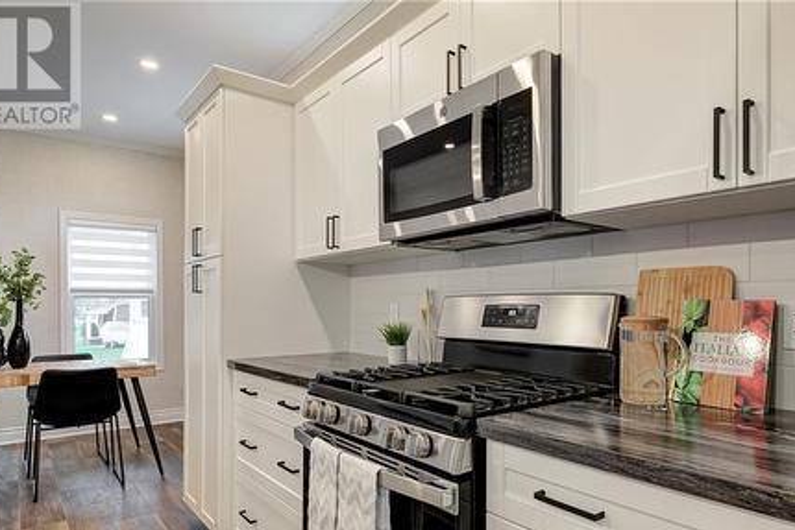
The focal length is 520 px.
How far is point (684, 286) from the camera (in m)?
1.436
